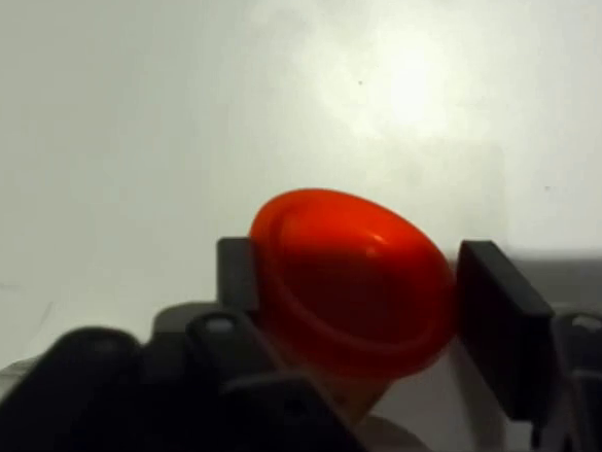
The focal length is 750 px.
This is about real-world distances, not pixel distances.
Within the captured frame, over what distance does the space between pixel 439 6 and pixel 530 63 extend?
3.0 centimetres

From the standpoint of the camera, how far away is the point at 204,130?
0.237 metres

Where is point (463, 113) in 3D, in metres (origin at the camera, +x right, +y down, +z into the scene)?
(0.046, -0.033, 0.223)

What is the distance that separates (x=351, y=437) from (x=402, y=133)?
0.145 m

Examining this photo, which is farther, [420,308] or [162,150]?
[162,150]

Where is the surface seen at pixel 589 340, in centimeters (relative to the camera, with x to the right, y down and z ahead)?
(4.5, 1.8, 12.7)

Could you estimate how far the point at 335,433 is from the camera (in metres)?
0.094

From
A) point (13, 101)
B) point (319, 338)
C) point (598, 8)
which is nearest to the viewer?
point (319, 338)

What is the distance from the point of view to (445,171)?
0.225 meters

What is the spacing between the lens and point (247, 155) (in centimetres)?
23.5

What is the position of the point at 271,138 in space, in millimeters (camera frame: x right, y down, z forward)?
(-10, -27, 234)

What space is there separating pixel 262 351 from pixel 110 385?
24mm

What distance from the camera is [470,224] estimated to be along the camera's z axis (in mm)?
224

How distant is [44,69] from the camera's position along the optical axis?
0.807 ft

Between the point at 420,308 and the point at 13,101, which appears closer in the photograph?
the point at 420,308

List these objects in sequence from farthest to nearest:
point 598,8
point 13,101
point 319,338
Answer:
point 13,101 > point 598,8 > point 319,338

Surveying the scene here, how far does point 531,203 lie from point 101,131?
0.135 metres

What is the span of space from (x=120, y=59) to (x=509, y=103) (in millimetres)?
121

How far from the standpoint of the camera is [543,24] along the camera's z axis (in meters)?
0.217

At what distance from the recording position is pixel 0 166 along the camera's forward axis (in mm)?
251

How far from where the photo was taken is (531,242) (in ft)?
0.727

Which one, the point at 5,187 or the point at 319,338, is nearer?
the point at 319,338
